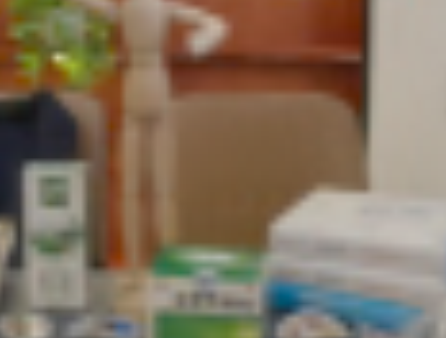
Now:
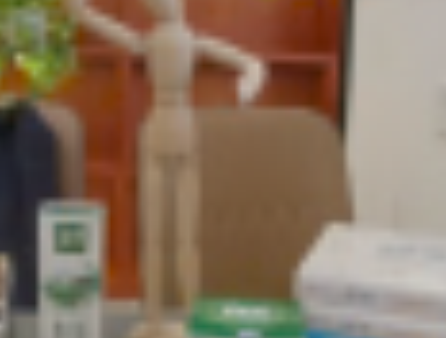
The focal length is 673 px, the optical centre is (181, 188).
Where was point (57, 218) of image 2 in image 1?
[41, 173]
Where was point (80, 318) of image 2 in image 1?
[65, 270]
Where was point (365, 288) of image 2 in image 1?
[337, 241]
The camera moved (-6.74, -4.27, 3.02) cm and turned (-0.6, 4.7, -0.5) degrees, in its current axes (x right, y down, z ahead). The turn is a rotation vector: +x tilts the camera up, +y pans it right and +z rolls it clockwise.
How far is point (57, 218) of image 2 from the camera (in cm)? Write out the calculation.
Match in image 1: (41, 173)
Lens distortion: small
Corrected for the turn = (41, 173) rotated by (0.6, -4.7, 0.5) degrees = (-18, 164)
Parallax in x = -18 - 57 = -75 px
Pixels from centre = -18 - 181 = -199 px
Depth = (focal length * move right - pixels from centre * move ahead) / parallax = (673 * (-6.74) - (-199) * 3.02) / (-75) = (-4536.02 - (-600.98)) / (-75) = -3935.04 / (-75) = 52.5 cm
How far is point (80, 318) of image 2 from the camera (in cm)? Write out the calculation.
Match in image 1: (65, 270)
Lens distortion: small
Corrected for the turn = (65, 270) rotated by (0.6, -4.7, 0.5) degrees = (7, 263)
Parallax in x = 7 - 80 = -73 px
Pixels from centre = 7 - 181 = -174 px
Depth = (focal length * move right - pixels from centre * move ahead) / parallax = (673 * (-6.74) - (-174) * 3.02) / (-73) = (-4536.02 - (-525.48)) / (-73) = -4010.54 / (-73) = 54.9 cm
